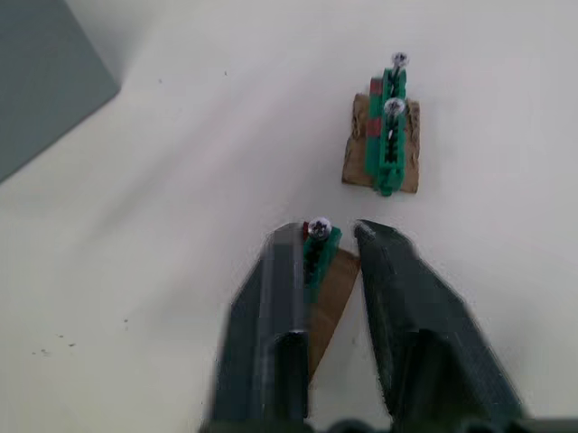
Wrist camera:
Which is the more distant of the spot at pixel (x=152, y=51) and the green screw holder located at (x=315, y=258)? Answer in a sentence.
Looking at the spot at pixel (x=152, y=51) and the green screw holder located at (x=315, y=258), the one further back is the spot at pixel (x=152, y=51).
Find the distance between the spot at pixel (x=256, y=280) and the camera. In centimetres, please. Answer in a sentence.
Relative to the camera, the spot at pixel (x=256, y=280) sits at a depth of 7.6 cm.
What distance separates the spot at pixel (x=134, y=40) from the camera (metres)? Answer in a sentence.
The estimated depth of the spot at pixel (x=134, y=40) from the camera is 0.154 m.
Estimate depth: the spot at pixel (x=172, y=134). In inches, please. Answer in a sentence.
From the viewpoint of this photo, the spot at pixel (x=172, y=134) is 5.3 in away.
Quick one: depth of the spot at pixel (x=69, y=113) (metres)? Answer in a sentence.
In camera coordinates, the spot at pixel (x=69, y=113) has a depth of 0.135 m.
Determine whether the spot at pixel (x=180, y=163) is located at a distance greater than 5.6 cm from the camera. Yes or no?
yes
